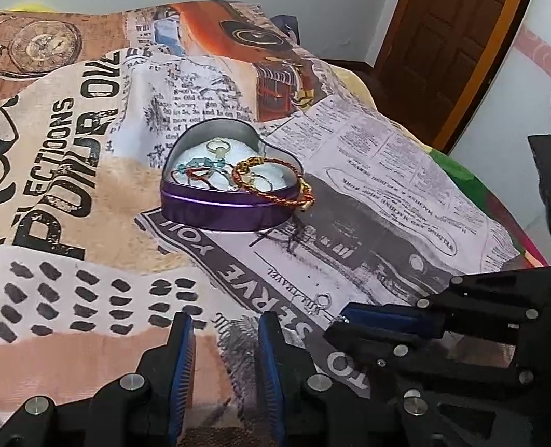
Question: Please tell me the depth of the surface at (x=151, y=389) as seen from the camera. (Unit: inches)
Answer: Approx. 2.7 in.

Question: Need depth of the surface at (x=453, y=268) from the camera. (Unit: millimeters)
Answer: Approx. 223 mm.

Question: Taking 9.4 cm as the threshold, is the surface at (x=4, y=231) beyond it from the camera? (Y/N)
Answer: Y.

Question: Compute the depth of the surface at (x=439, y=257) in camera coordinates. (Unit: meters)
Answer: Approx. 0.228 m.

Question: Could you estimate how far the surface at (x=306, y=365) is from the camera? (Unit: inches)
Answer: Approx. 3.5 in.

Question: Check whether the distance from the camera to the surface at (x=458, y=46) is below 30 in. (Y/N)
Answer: N.

